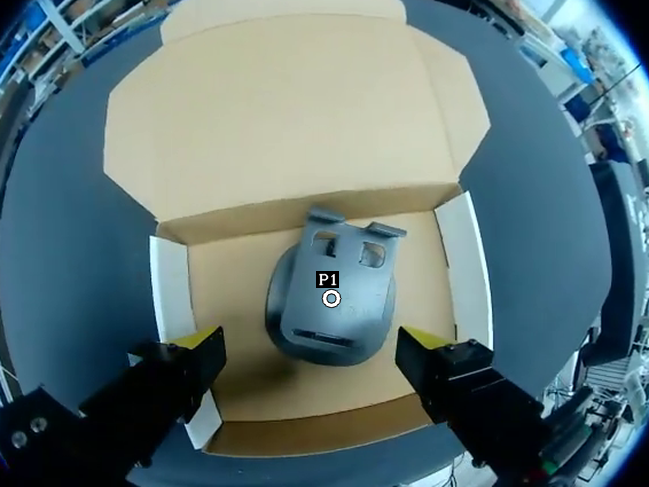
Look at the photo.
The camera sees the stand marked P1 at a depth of 14.2cm.
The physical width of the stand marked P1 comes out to 8.5cm.
